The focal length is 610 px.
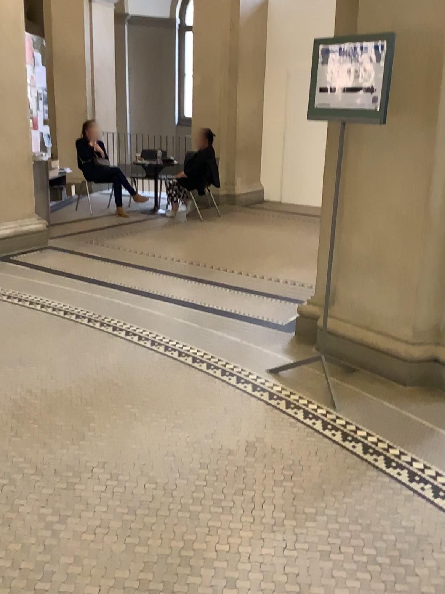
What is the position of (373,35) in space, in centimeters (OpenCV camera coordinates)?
(79, -137, 314)

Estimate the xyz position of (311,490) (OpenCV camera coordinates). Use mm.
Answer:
(353, 769, 2469)

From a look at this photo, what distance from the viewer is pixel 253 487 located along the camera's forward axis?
97.5 inches

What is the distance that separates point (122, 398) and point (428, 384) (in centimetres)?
166

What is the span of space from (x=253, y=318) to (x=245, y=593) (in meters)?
2.55

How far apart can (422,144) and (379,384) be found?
1319 millimetres

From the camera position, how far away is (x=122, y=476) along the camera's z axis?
2519 mm

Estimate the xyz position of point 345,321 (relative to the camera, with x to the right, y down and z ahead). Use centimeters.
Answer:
(75, 15, 375)

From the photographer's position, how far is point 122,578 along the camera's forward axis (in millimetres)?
1993

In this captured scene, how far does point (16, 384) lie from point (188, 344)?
1095mm

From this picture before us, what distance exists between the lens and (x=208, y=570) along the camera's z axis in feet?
6.69

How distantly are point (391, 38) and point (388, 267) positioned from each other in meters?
1.22

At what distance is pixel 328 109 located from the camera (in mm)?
2989

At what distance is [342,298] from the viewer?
3763mm

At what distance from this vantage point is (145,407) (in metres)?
3.10

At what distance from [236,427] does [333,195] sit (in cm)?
154

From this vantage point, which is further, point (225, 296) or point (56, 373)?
point (225, 296)

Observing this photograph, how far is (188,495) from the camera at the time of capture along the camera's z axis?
7.91 ft

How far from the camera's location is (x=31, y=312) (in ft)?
14.3
